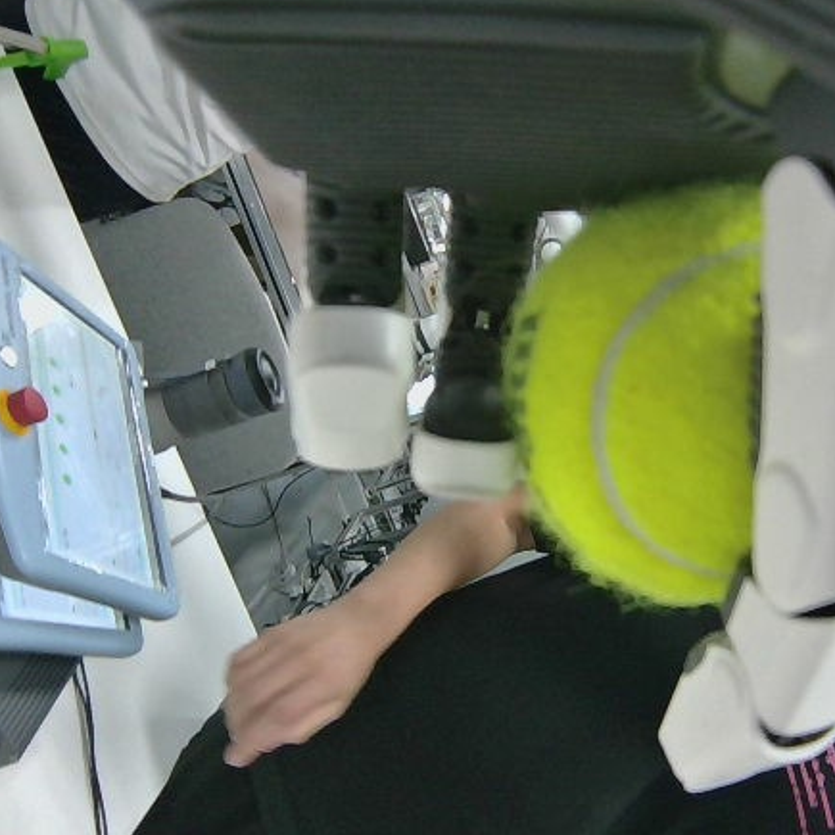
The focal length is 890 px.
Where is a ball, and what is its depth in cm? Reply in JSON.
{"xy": [636, 331], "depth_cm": 10.3}
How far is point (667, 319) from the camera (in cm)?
10.2
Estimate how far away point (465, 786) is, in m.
0.800
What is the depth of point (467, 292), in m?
0.141
